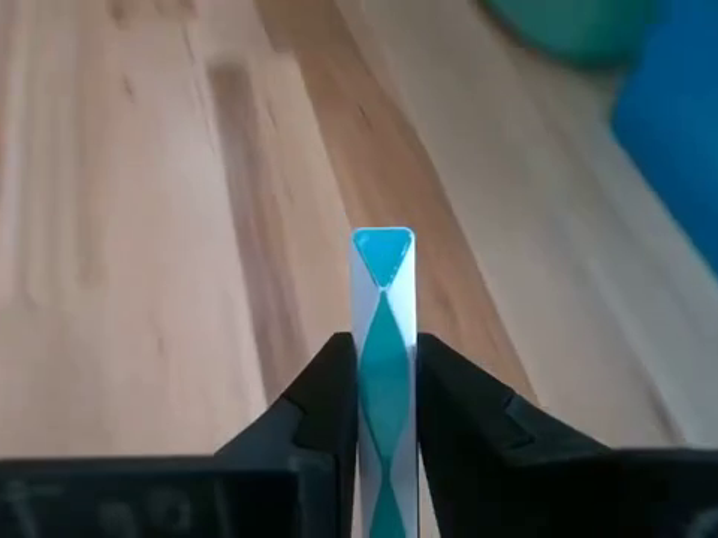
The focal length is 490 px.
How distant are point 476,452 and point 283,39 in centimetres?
23.6

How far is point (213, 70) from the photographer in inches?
9.03

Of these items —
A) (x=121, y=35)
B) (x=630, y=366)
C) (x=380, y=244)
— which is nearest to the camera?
(x=380, y=244)

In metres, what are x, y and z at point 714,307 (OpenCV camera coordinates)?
(0.138, 0.015, 0.192)

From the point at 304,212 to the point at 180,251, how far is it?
5.0 cm

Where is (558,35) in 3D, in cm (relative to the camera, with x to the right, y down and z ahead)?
(9.9, -11.6, 24.2)

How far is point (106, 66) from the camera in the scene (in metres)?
0.224

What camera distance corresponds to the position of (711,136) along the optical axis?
0.185 m

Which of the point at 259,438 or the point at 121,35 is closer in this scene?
the point at 259,438

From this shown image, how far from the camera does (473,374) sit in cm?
8.3

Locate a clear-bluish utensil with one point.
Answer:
[382,336]

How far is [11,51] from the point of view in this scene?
22.2 cm

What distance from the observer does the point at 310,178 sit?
0.664 ft

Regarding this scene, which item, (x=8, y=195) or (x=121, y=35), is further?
(x=121, y=35)

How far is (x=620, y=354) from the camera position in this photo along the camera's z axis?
177mm

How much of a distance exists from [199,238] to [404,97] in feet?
0.392

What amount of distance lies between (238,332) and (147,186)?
0.076 m

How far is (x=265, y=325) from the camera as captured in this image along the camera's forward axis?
0.169m
